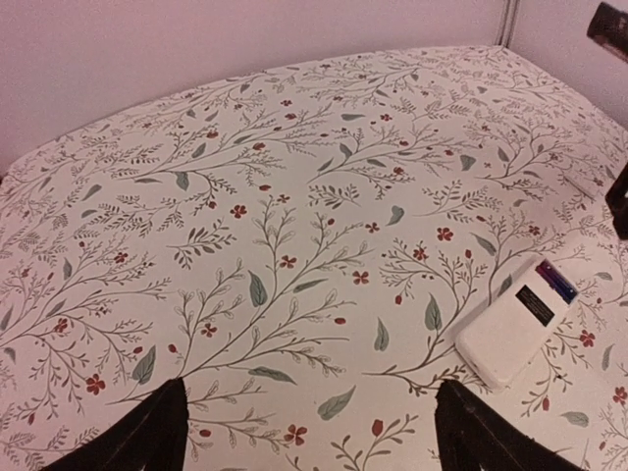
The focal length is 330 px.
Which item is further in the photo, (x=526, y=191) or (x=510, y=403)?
(x=526, y=191)

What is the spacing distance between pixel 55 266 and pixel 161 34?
1.256 feet

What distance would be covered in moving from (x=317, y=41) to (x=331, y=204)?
1.293 ft

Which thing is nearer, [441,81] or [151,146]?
[151,146]

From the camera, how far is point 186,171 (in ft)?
1.210

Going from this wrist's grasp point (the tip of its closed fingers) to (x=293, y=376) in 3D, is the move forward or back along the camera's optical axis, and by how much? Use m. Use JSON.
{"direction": "forward", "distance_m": 0.127}

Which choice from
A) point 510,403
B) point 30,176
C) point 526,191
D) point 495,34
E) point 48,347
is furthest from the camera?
point 495,34

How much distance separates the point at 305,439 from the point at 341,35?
24.60 inches

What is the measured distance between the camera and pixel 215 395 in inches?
8.34

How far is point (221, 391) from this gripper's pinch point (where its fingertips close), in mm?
150

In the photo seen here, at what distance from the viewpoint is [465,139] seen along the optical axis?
38.8 centimetres

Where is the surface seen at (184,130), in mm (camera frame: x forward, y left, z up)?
(427, 174, 138)

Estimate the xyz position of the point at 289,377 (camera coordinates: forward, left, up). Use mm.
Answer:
(220, 15, -103)

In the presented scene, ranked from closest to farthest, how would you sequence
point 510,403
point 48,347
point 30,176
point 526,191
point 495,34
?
point 510,403
point 48,347
point 526,191
point 30,176
point 495,34

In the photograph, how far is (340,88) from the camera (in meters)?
0.478

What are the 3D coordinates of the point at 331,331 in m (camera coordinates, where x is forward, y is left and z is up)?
(0.242, -0.015, -0.074)

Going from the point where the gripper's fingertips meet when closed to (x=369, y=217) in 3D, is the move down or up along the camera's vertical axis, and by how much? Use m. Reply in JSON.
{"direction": "up", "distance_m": 0.065}

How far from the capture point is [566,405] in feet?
0.597

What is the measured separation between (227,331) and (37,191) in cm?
38.0

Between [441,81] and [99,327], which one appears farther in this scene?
[441,81]

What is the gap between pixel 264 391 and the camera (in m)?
0.214

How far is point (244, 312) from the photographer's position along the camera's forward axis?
25.4 centimetres

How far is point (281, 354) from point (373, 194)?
18.0 centimetres

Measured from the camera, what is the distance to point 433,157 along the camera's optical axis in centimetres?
36.5

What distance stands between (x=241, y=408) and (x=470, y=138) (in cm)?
39.7

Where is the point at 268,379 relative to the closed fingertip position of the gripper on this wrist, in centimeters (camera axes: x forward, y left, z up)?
(12.6, 3.1, -5.3)

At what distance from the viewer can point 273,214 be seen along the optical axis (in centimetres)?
31.8
